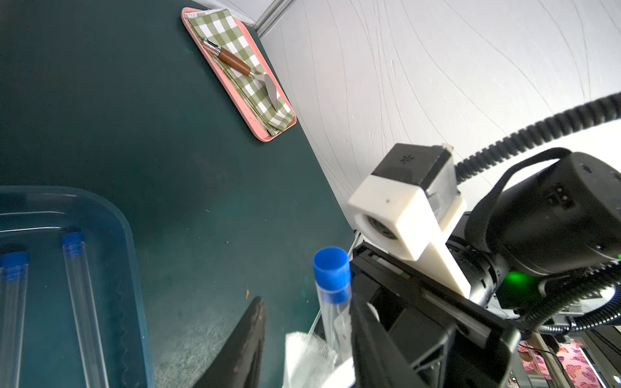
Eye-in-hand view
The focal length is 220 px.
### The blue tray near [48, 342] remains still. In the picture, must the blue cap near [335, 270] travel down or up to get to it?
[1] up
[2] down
[2]

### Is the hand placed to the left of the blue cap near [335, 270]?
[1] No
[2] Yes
[2]

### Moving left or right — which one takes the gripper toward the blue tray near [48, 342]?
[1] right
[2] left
[2]

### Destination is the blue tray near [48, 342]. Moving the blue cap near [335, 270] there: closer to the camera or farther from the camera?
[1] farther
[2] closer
[1]

